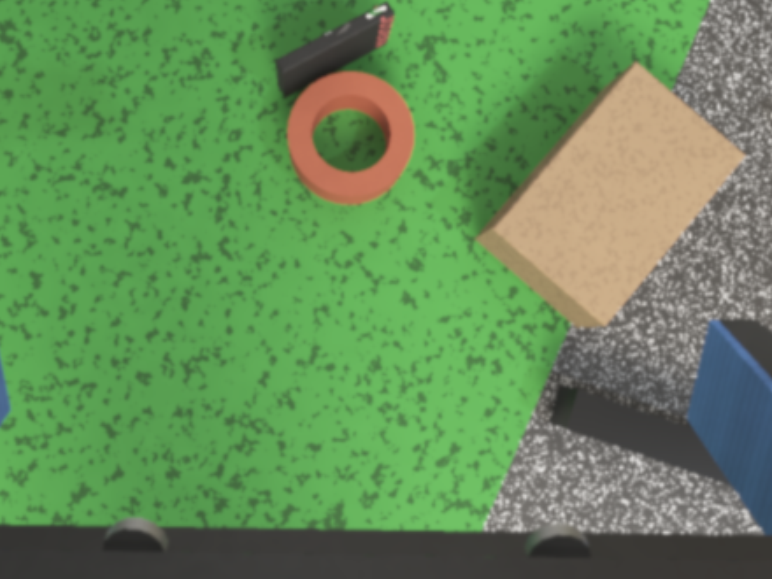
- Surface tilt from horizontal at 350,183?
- About 0 deg
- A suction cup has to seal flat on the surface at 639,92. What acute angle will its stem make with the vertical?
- About 0 deg
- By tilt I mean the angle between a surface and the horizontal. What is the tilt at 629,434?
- About 0 deg
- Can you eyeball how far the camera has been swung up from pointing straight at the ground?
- About 7 deg
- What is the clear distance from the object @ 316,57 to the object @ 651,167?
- About 8.3 cm
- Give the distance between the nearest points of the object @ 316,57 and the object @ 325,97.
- About 0.5 cm
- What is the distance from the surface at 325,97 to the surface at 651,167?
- About 13.1 cm
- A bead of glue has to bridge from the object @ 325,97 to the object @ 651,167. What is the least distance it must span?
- About 4.1 cm
